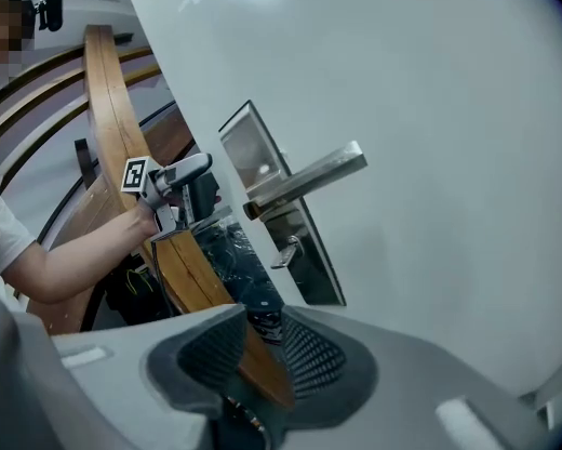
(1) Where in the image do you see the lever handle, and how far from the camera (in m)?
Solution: (306, 180), 0.13 meters
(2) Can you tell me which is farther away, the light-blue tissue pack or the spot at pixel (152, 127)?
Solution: The camera can't see the light-blue tissue pack from here.
